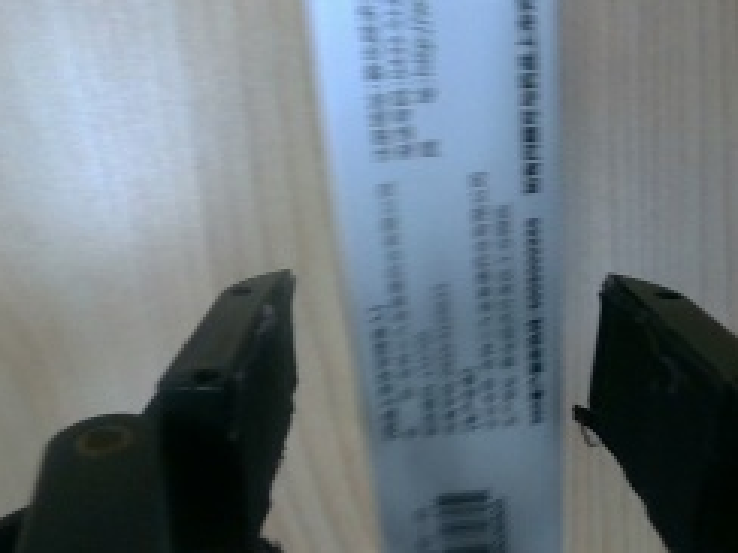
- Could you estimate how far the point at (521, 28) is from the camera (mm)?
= 76
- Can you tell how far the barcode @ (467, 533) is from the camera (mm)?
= 99
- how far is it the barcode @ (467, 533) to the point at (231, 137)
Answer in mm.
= 115
